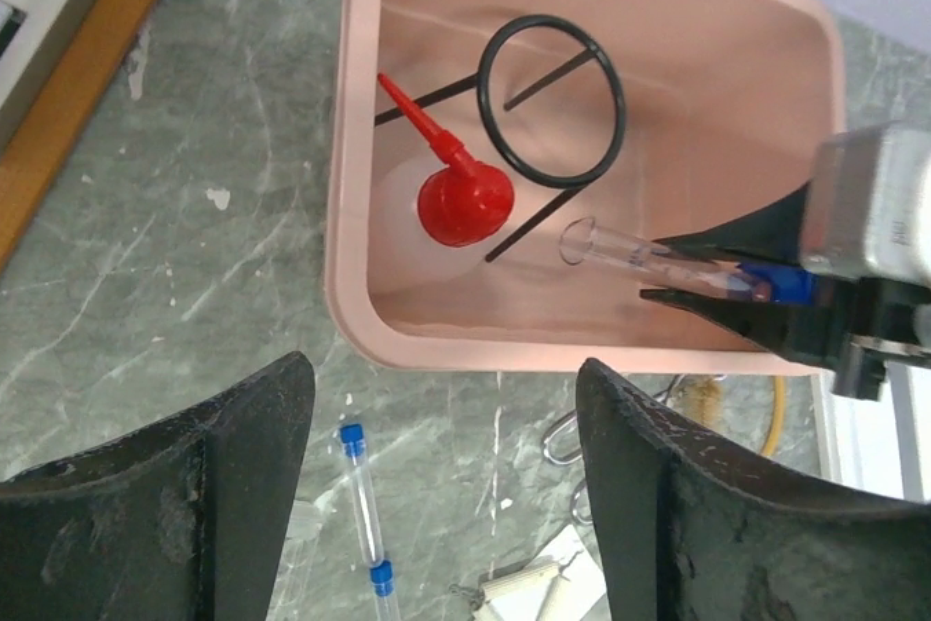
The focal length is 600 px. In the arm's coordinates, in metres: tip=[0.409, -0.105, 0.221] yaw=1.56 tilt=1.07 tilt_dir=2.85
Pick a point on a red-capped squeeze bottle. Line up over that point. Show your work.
Red-capped squeeze bottle: at (442, 197)
Going straight down, the gripper lands at: (365, 362)
Offset right in the picture ≈ 0.032 m
Offset up in the picture ≈ 0.066 m
Picture right, in the arm's axes = (cos(yaw), sin(yaw)) = (cos(1.56), sin(1.56)) = (0.011, 1.000)
Picture up, in the arm's axes = (-sin(yaw), cos(yaw)) = (-1.000, 0.011)
Move = offset right × picture right + offset up × picture up = 0.032 × (0.011, 1.000) + 0.066 × (-1.000, 0.011) = (-0.066, 0.033) m
Target = tip + move = (0.409, -0.105) + (-0.066, 0.033) = (0.343, -0.072) m
Length of the move = √((-0.066)² + 0.033²) = 0.074 m
Already lined up (within 0.02 m)? 0.074 ≥ 0.02, so no
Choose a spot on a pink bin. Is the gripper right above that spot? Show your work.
Pink bin: at (719, 41)
Going straight down, the gripper lands at: (365, 362)
Offset right in the picture ≈ 0.237 m
Offset up in the picture ≈ 0.204 m
Picture right, in the arm's axes = (cos(yaw), sin(yaw)) = (cos(1.56), sin(1.56)) = (0.011, 1.000)
Picture up, in the arm's axes = (-sin(yaw), cos(yaw)) = (-1.000, 0.011)
Move = offset right × picture right + offset up × picture up = 0.237 × (0.011, 1.000) + 0.204 × (-1.000, 0.011) = (-0.201, 0.239) m
Target = tip + move = (0.409, -0.105) + (-0.201, 0.239) = (0.208, 0.134) m
Length of the move = √((-0.201)² + 0.239²) = 0.312 m
Lined up (within 0.02 m)? 0.312 ≥ 0.02, so no
